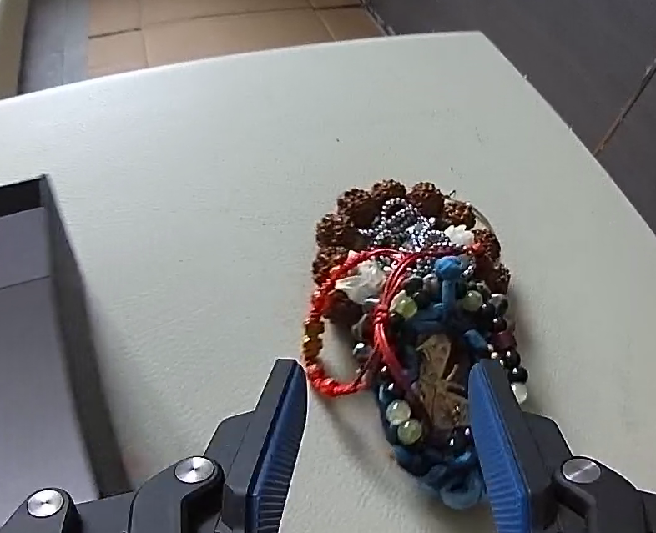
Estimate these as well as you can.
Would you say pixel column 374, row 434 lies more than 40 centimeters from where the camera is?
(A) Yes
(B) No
B
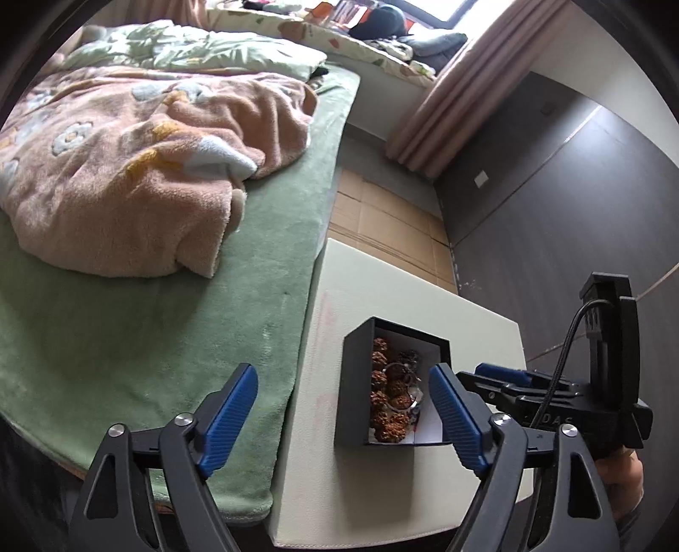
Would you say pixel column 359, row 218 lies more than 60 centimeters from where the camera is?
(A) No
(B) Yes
B
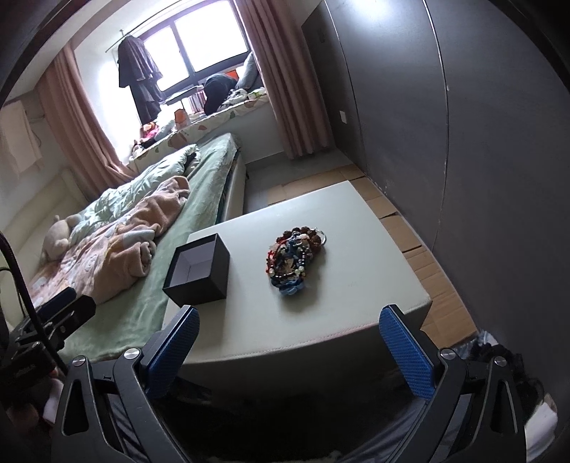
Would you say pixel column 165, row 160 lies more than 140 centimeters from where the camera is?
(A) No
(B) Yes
A
